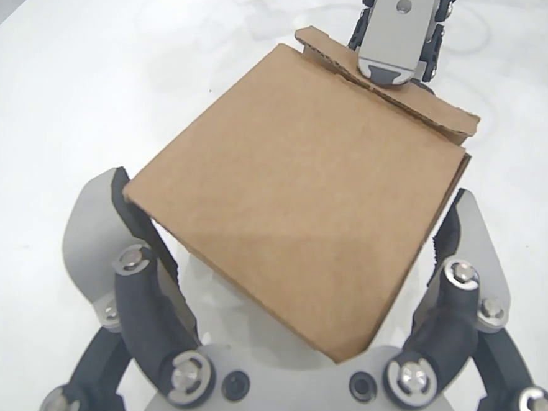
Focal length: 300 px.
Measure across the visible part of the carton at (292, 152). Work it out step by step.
Actual span ≈ 8.7 cm
Edges: (220, 96), (420, 251)
Span in the image = √((420 − 220)² + (251 − 96)²) = 253 px
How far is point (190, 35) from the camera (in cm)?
22.9
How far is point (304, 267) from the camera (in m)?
0.09
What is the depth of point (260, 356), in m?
0.14
